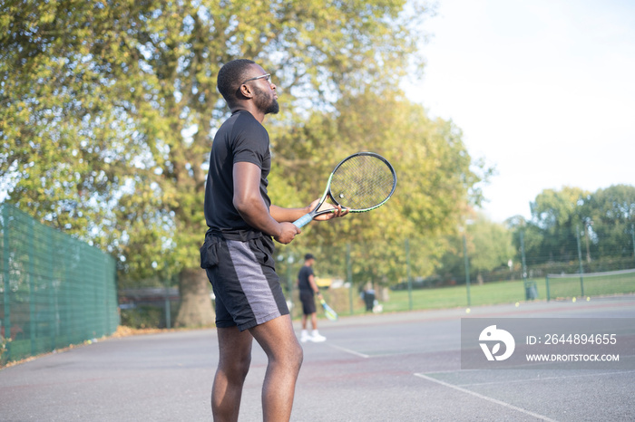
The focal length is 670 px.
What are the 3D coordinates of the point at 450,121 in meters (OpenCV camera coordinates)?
(9.68, -6.51, 49.12)

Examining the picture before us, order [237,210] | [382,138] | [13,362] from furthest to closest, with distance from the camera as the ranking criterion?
1. [382,138]
2. [13,362]
3. [237,210]

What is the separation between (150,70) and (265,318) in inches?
754

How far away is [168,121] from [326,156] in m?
6.16

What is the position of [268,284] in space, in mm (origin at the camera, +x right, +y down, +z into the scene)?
(-241, 367, 3350)

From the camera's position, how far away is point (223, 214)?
3.43 m

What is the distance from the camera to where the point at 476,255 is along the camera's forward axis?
31.3 meters

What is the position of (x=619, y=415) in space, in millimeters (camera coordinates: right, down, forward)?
(2075, 1407, 4641)

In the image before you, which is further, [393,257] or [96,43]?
[393,257]

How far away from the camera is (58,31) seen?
58.4 feet

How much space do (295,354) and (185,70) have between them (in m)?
19.7

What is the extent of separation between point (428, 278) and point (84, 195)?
1463cm

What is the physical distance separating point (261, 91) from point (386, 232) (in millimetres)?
21058

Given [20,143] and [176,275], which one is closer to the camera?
[20,143]

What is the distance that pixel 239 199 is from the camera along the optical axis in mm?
3217

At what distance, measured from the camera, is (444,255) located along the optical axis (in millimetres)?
34750

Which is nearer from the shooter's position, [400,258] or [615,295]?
[615,295]

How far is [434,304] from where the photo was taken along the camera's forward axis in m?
27.6

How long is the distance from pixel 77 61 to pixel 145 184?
391cm

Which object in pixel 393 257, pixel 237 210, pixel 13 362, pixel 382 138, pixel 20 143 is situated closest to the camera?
pixel 237 210

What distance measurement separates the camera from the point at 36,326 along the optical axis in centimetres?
1227

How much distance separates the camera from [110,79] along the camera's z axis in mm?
20047

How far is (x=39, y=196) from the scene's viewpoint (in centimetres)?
1781
